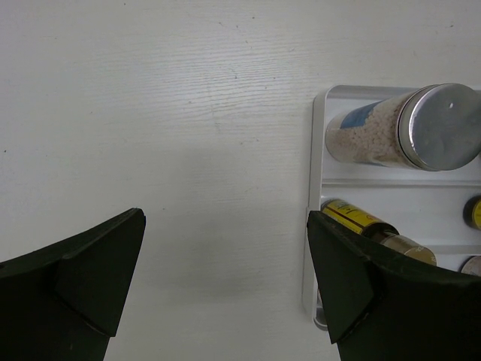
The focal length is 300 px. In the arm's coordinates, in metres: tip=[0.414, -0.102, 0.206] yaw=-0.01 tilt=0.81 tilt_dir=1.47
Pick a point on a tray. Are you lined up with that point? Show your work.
Tray: pixel (422, 202)
Where the gripper would land if lowered straight down: (215, 185)
Offset right in the picture ≈ 0.249 m
Offset up in the picture ≈ -0.022 m
Picture right, in the arm's axes = (cos(yaw), sin(yaw)) = (cos(-0.01), sin(-0.01)) = (1.000, -0.010)
Picture up, in the arm's axes = (-sin(yaw), cos(yaw)) = (0.010, 1.000)
Move = offset right × picture right + offset up × picture up = 0.249 × (1.000, -0.010) + (-0.022) × (0.010, 1.000) = (0.249, -0.024) m
Target = tip + move = (0.414, -0.102) + (0.249, -0.024) = (0.663, -0.126) m
Length of the move = √(0.249² + (-0.024)²) = 0.250 m
Lined up (within 0.02 m)? 0.250 ≥ 0.02, so no
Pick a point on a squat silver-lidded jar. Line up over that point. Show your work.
Squat silver-lidded jar: pixel (426, 129)
Where the gripper would land if lowered straight down: (215, 185)
Offset right in the picture ≈ 0.135 m
Offset up in the picture ≈ 0.049 m
Picture right, in the arm's axes = (cos(yaw), sin(yaw)) = (cos(-0.01), sin(-0.01)) = (1.000, -0.010)
Picture up, in the arm's axes = (-sin(yaw), cos(yaw)) = (0.010, 1.000)
Move = offset right × picture right + offset up × picture up = 0.135 × (1.000, -0.010) + 0.049 × (0.010, 1.000) = (0.135, 0.048) m
Target = tip + move = (0.414, -0.102) + (0.135, 0.048) = (0.549, -0.054) m
Length of the move = √(0.135² + 0.048²) = 0.143 m
Lined up to begin with (within 0.02 m)? 0.143 ≥ 0.02, so no
